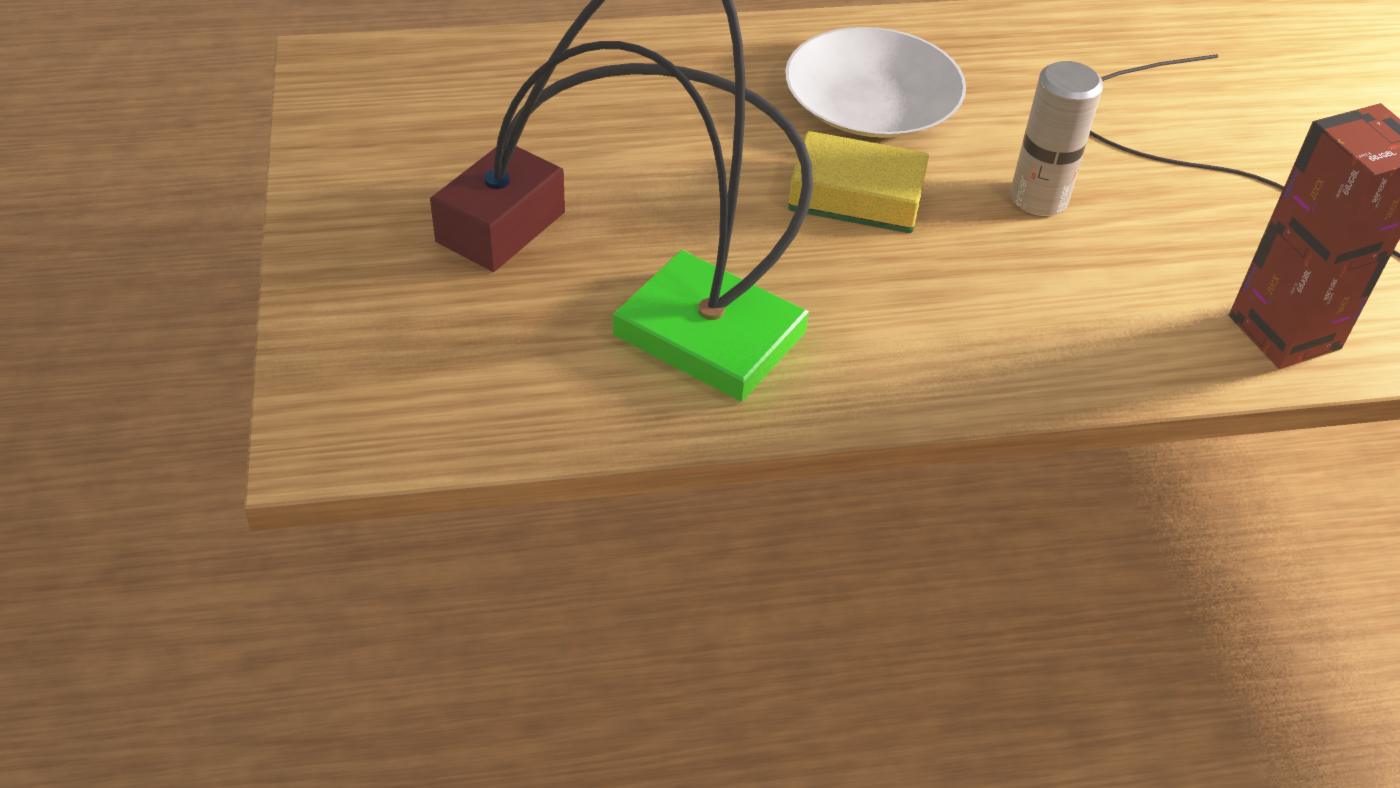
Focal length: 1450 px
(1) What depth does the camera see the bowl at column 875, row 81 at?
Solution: around 4.7 feet
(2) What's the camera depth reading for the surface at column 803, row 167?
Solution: around 3.7 feet
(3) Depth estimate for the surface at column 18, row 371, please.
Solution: around 6.6 feet
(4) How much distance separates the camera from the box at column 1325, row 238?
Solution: around 3.6 feet
